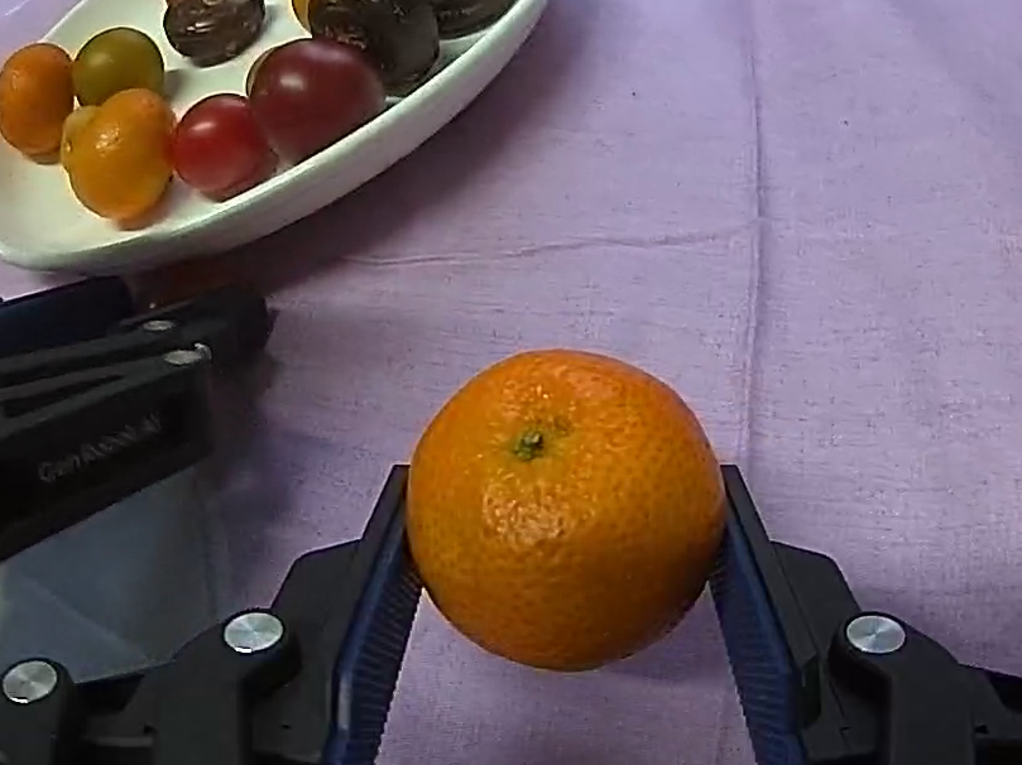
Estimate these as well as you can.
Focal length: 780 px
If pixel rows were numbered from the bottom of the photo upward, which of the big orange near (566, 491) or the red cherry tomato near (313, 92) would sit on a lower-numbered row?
the big orange

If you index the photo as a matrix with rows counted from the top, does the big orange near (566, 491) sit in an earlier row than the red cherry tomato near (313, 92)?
no

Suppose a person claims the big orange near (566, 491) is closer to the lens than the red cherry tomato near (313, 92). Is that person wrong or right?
right

